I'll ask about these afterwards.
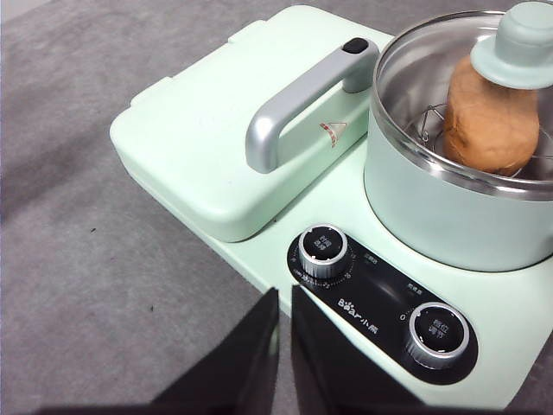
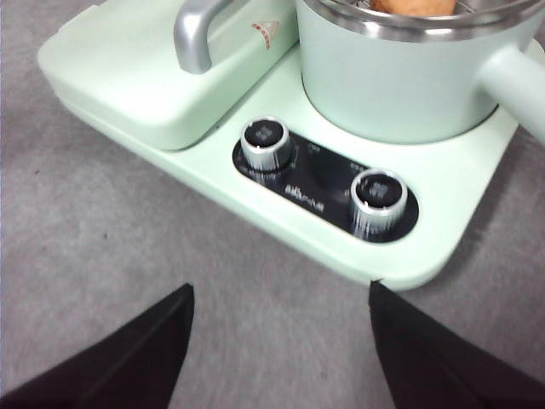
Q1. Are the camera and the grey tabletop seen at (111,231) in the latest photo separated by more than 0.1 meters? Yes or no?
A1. yes

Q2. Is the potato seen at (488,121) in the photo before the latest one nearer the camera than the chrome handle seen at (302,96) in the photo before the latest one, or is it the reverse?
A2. the potato

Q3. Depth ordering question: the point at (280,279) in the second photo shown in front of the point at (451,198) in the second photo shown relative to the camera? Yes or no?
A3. no

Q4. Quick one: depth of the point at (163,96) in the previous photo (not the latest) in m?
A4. 0.35 meters

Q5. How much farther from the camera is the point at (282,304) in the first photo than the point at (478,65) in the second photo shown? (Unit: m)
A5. 0.05 meters

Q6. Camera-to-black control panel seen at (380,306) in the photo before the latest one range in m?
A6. 0.25 meters

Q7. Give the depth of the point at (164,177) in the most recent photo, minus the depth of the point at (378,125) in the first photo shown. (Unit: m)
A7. 0.11 meters

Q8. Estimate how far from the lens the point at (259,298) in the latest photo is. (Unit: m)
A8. 0.27 meters

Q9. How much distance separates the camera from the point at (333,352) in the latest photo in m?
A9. 0.25 meters

